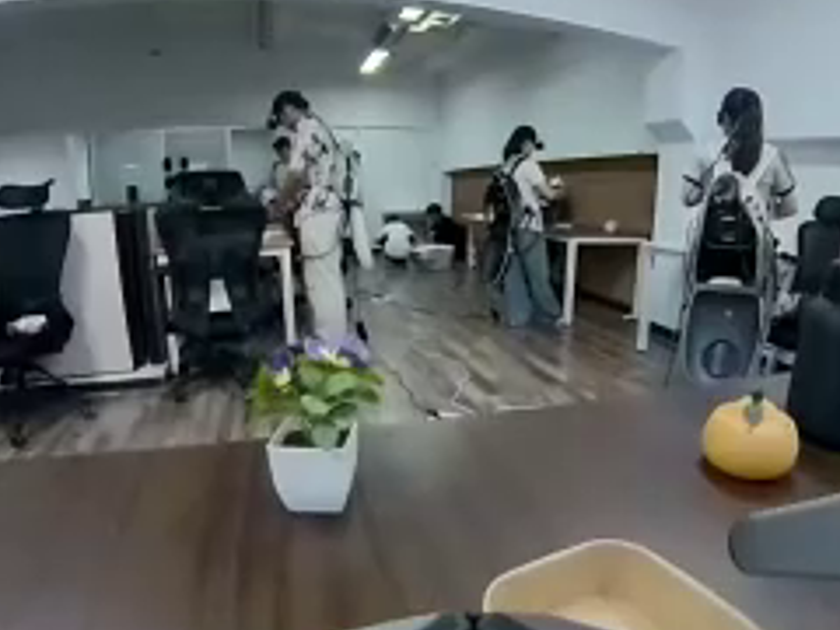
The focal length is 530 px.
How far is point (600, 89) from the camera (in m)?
4.28
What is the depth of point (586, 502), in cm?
46.8
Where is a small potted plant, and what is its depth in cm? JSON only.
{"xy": [316, 390], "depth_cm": 41.7}
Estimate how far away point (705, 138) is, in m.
3.22
